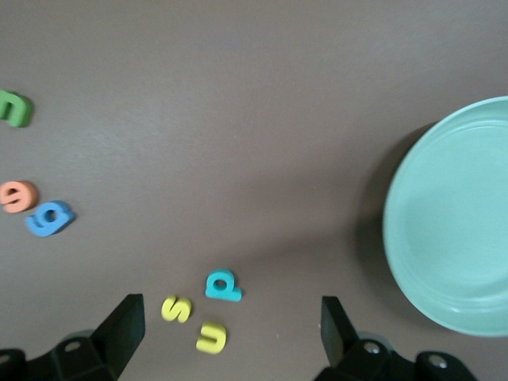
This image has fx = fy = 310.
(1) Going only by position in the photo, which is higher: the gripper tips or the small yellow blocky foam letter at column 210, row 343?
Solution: the gripper tips
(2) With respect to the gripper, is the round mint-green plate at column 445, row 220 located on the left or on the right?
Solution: right
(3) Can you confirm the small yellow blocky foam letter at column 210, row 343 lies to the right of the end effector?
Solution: no
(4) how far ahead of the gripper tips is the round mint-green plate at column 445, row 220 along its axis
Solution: approximately 10.5 cm
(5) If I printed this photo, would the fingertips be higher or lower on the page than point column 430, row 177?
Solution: lower
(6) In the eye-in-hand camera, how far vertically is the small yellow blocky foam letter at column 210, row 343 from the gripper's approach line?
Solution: 8.8 cm down
